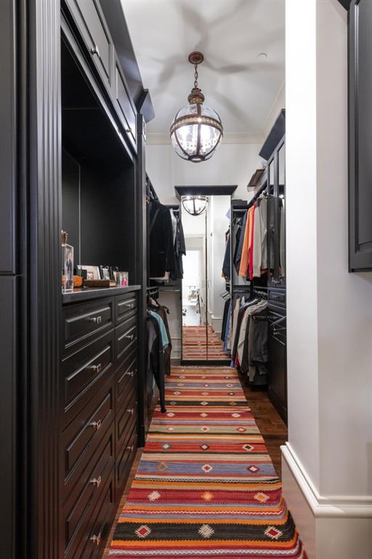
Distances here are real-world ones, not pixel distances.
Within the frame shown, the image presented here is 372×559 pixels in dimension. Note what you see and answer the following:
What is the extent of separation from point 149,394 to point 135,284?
1.03m

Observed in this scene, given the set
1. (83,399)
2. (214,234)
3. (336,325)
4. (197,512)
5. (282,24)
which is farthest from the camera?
(214,234)

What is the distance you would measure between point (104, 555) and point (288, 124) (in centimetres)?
213

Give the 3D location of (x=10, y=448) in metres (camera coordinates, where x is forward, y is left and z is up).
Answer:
(0.60, 0.37, -0.36)

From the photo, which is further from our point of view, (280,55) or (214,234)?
(214,234)

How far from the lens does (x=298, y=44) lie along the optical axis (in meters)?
1.28

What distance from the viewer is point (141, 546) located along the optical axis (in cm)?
119

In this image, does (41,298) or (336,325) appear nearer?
(41,298)

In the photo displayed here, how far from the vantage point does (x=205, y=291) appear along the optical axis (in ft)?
12.2

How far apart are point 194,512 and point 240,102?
3687 mm

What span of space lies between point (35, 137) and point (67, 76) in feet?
2.13

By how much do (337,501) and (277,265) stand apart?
1.59 meters

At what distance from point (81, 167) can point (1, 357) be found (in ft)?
5.12

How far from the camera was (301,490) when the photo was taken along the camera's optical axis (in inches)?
46.7

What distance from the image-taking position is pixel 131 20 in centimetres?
219

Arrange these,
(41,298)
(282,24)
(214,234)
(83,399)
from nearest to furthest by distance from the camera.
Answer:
(41,298) < (83,399) < (282,24) < (214,234)

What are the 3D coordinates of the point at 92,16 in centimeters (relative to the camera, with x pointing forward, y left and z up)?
(106, 35, 99)

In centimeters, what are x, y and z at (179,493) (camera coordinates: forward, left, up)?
(149, 3, -113)

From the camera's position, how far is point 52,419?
692mm

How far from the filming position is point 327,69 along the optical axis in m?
1.10

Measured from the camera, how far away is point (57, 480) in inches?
28.0

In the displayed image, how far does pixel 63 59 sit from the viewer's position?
3.16 ft

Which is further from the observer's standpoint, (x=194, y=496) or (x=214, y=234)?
(x=214, y=234)
